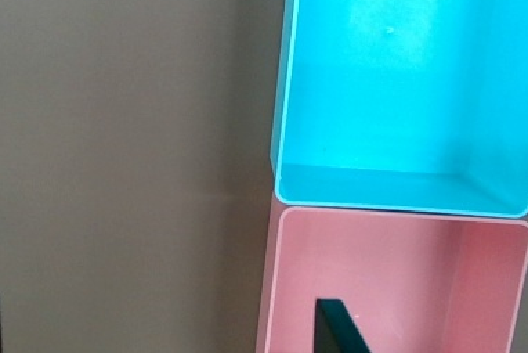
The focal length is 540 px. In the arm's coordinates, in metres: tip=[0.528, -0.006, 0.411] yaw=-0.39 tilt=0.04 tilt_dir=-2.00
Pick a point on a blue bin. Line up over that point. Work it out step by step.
Blue bin: at (416, 188)
Where the gripper would land: (183, 109)
Offset right in the picture ≈ 0.235 m
Offset up in the picture ≈ -0.078 m
Picture right, in the arm's axes = (cos(yaw), sin(yaw)) = (cos(-0.39), sin(-0.39)) = (0.925, -0.380)
Picture up, in the arm's axes = (-sin(yaw), cos(yaw)) = (0.380, 0.925)
Move = offset right · picture right + offset up · picture up = 0.235 · (0.925, -0.380) + (-0.078) · (0.380, 0.925) = (0.188, -0.161) m
Goal = tip + move = (0.528, -0.006) + (0.188, -0.161) = (0.716, -0.167) m
Distance to move = √(0.188² + (-0.161)²) = 0.248 m
Lined up to begin with (within 0.02 m)? 0.248 ≥ 0.02, so no
